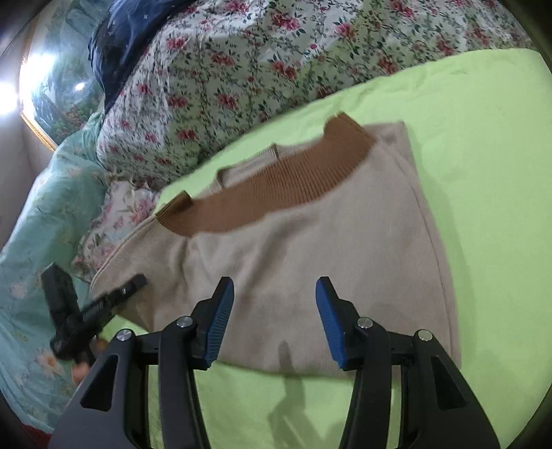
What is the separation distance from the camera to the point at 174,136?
45.3 centimetres

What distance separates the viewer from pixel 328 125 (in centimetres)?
25.0

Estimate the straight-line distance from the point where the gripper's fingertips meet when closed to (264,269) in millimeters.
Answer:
81

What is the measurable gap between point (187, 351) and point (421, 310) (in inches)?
5.44

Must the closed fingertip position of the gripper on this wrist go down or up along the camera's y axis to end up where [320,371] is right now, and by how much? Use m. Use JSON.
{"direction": "down", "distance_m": 0.081}

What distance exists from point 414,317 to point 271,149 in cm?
31.4

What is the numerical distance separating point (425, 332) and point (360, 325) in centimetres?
3.0

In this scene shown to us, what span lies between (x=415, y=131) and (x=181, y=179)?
57.8cm

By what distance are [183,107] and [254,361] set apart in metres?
0.490

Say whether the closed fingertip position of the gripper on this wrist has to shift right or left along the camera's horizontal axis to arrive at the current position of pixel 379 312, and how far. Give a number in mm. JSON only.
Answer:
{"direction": "right", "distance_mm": 73}

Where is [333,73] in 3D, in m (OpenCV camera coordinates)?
(0.111, -0.288, 0.307)

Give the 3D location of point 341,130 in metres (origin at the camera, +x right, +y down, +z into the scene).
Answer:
(0.083, -0.120, 0.233)

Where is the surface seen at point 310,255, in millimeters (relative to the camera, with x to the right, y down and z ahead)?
(34, 25, 195)

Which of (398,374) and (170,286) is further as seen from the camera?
(170,286)

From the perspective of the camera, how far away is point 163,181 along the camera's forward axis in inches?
24.98

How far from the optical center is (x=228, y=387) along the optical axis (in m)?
0.184

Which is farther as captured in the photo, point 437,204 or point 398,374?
point 437,204

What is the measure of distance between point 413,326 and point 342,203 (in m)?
0.131

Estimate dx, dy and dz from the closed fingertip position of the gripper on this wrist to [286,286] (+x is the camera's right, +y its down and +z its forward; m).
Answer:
(0.010, 0.018, 0.062)

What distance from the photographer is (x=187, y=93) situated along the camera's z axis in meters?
0.363

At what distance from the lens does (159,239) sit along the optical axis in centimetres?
27.2

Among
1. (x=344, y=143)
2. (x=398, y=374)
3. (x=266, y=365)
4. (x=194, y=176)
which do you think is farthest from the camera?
(x=194, y=176)

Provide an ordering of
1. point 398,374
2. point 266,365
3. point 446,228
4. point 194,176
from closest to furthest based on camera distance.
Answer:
point 398,374
point 446,228
point 266,365
point 194,176

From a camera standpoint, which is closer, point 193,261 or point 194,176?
point 193,261

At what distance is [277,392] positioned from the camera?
0.516 ft

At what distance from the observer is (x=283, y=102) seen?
0.377m

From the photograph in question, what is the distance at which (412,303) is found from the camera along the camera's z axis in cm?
11.6
